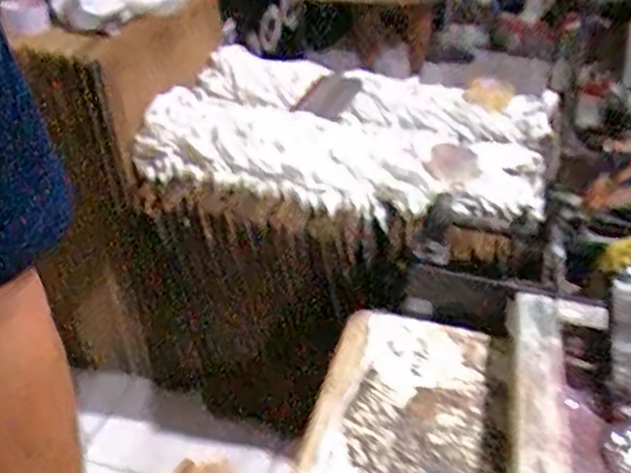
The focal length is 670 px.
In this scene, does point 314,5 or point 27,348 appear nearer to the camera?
point 27,348

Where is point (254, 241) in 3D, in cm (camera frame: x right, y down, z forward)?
(-11.1, 0.8, 122.0)

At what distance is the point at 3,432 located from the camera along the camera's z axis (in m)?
0.41

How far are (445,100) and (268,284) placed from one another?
68.4 centimetres

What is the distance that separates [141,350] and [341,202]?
2.021ft

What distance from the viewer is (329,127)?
1412 millimetres

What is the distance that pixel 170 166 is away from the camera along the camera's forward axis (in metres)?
1.28

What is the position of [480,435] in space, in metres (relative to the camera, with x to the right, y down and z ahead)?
(0.134, 0.162, 0.547)

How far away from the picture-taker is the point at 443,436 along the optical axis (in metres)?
0.55

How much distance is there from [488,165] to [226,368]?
0.67 m

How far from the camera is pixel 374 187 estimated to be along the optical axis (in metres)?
1.24

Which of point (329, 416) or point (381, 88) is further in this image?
point (381, 88)

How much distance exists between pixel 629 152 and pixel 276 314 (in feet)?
3.89

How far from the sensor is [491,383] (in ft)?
1.96

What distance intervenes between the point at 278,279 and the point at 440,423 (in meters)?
0.68

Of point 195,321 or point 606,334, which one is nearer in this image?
point 606,334

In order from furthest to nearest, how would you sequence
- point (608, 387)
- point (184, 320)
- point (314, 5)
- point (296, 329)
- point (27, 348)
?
point (314, 5) > point (184, 320) > point (296, 329) > point (608, 387) > point (27, 348)

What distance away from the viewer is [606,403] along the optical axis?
549 millimetres

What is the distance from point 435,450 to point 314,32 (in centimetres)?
237.4

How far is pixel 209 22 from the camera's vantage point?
5.389ft

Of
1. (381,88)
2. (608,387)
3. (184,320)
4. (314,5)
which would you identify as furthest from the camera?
(314,5)

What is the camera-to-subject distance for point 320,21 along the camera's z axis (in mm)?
2685

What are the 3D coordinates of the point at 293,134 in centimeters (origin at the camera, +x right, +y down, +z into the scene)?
(-4.5, -20.6, 135.9)
